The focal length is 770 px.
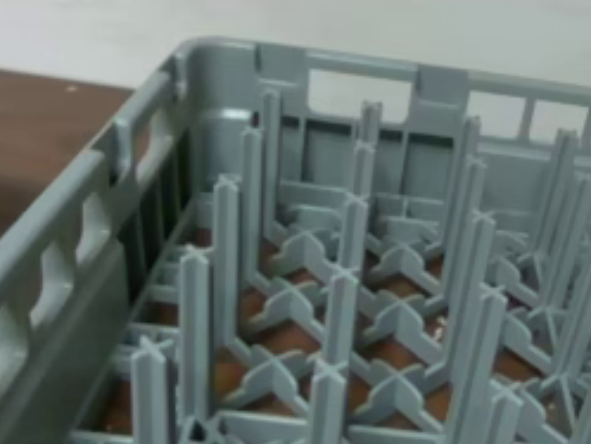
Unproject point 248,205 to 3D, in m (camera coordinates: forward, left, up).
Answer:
(0.392, 0.022, 0.008)

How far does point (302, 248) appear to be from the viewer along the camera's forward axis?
1.358 ft

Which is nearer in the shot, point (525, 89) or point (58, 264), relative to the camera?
point (58, 264)

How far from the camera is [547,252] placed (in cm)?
43.0

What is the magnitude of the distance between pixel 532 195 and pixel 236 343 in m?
0.206

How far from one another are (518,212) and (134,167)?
22.5 cm

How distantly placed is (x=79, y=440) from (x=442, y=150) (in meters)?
0.253

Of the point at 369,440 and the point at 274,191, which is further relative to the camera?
the point at 274,191

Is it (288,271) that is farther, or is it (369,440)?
(288,271)

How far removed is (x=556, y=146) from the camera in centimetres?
42.1

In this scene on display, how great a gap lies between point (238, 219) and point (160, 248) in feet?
0.226

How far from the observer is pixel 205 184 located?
0.452m

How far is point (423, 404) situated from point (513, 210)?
17.5 cm

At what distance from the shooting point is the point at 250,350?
0.343 meters

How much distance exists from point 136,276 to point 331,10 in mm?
282

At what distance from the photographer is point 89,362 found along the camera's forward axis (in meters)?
0.318

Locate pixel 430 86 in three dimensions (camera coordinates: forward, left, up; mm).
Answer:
(437, -79, 78)

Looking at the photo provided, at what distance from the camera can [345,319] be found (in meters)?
0.330

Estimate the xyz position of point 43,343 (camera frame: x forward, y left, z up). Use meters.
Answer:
(0.280, 0.085, -0.042)

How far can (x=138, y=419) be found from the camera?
0.243m

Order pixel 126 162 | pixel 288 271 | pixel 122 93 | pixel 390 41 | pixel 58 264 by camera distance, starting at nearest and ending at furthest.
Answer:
pixel 58 264, pixel 126 162, pixel 288 271, pixel 390 41, pixel 122 93

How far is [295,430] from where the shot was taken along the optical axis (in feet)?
0.989

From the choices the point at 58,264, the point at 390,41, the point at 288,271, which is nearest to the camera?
the point at 58,264
